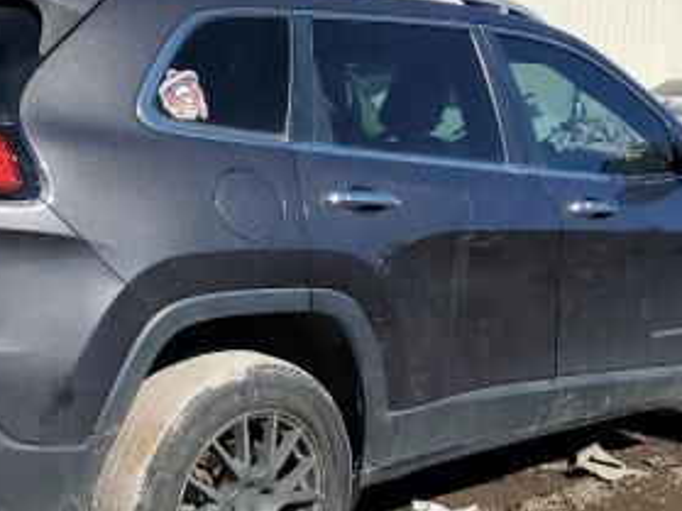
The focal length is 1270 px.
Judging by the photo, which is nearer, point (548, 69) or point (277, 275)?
point (277, 275)

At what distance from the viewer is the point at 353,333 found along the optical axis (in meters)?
3.46

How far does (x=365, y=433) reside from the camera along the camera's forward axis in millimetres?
3600

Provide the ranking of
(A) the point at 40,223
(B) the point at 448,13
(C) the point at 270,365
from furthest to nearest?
(B) the point at 448,13
(C) the point at 270,365
(A) the point at 40,223

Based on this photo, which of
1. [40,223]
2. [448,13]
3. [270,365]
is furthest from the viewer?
[448,13]

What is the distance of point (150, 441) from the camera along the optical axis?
301 cm

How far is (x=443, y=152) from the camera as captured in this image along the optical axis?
3.85 m

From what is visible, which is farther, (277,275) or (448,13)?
(448,13)

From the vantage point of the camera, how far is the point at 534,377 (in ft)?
13.5

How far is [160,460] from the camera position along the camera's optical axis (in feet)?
9.88

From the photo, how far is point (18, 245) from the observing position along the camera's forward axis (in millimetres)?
2772

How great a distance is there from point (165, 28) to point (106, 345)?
2.75ft

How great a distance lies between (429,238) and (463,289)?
8.9 inches

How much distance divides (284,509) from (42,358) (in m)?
0.91

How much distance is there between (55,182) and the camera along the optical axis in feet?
9.31

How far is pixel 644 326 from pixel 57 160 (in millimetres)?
2471

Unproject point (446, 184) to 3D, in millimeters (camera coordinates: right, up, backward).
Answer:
(306, 207, -3760)

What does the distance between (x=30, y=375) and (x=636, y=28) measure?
1995 centimetres

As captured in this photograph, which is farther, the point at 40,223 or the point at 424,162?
the point at 424,162

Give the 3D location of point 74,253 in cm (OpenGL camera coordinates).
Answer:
(-60, 1, -284)

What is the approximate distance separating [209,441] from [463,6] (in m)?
1.87

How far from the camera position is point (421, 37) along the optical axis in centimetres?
396

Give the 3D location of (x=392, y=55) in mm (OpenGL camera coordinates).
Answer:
(153, 601, -3851)
